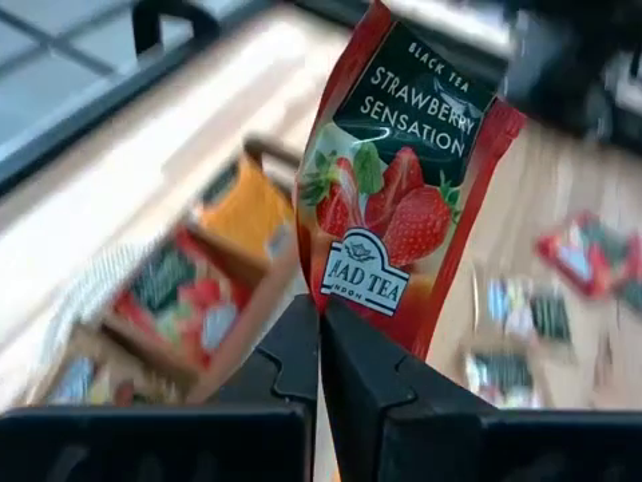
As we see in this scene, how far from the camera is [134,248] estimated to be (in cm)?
31.1

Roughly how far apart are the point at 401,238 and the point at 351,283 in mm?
17

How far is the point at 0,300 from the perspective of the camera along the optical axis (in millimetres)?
273

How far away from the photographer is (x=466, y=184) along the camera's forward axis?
118 mm

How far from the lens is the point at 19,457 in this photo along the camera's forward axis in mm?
33

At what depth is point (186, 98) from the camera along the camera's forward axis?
0.428 m

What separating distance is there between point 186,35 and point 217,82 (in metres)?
0.070

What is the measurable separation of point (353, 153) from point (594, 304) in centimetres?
35.4

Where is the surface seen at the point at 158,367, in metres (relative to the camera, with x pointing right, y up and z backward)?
(-0.090, -0.070, -0.233)

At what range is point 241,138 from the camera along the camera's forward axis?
0.409m

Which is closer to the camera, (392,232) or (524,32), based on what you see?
(392,232)

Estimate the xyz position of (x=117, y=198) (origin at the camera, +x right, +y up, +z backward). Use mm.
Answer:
(-166, 34, -340)

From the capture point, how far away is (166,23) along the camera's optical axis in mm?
476

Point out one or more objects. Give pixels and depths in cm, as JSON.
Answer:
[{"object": "red strawberry tea sachet", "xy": [404, 174], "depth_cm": 11.1}]

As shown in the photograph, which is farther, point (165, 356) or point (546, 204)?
point (546, 204)

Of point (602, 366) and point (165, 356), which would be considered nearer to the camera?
point (165, 356)

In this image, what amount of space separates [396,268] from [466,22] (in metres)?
0.629

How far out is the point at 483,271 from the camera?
37.3cm
